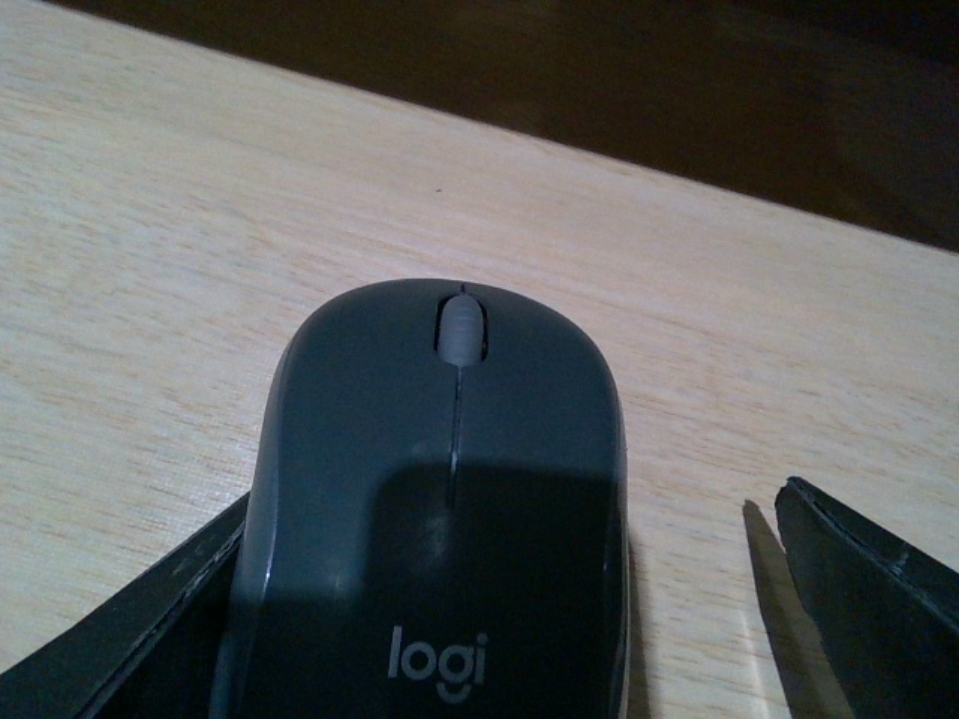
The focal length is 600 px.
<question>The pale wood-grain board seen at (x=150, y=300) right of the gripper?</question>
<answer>No</answer>
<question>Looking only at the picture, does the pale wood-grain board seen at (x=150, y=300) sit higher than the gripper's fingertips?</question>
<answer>Yes</answer>
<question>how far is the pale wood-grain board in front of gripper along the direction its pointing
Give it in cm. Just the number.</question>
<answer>3.3</answer>
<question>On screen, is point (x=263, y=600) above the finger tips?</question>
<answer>No</answer>
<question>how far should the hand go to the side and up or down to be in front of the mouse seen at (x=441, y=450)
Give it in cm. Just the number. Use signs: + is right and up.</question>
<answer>(-1.3, 2.1)</answer>
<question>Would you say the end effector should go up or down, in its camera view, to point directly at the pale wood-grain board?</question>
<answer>up</answer>
